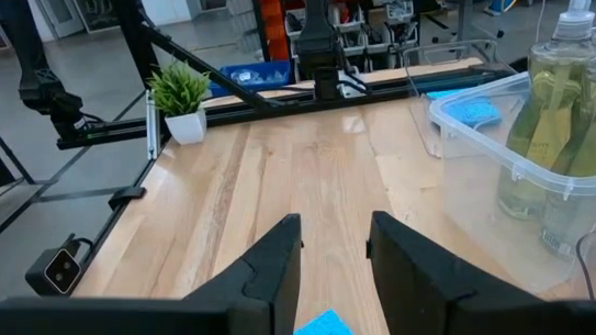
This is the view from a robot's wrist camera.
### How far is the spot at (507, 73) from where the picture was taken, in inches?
The spot at (507, 73) sits about 28.4 in away.

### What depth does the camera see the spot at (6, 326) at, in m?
It's roughly 0.036 m from the lens.

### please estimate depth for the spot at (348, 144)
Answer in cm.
I'd estimate 64.1 cm.

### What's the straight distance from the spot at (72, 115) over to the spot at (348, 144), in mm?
Just about 627 mm.

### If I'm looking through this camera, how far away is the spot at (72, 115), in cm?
Roughly 79.5 cm from the viewpoint.

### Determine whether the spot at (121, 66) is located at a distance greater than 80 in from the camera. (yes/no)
Yes

